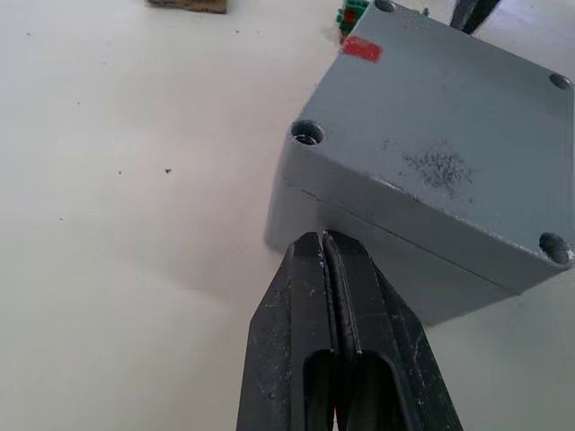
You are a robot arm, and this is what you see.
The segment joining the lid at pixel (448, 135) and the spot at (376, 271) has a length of 4 cm.
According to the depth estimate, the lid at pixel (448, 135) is 9 cm from the camera.
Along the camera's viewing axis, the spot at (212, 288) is 12 cm out.
